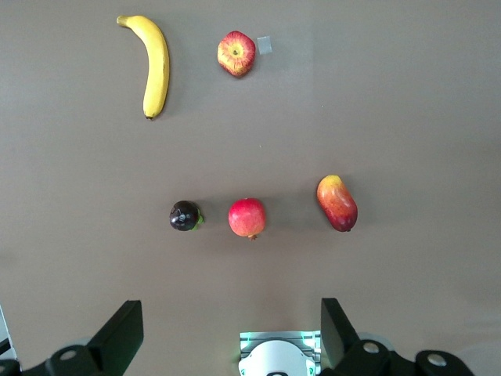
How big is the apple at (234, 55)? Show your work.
Real span ≈ 6.9 cm
Edge pixels: (222, 67), (251, 39)
Apparent span = √((251 − 222)² + (67 − 39)²) = 40 px
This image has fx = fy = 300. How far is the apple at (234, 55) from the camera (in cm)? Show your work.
Distance from the camera = focal length × real span / apparent span = 300 × 6.9 / 40 = 51.8 cm
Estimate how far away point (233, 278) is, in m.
0.702
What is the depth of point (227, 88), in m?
0.598
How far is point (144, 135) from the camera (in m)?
0.626
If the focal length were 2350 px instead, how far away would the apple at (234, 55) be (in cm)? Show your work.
Distance from the camera = focal length × real span / apparent span = 2350 × 6.9 / 40 = 405.4 cm
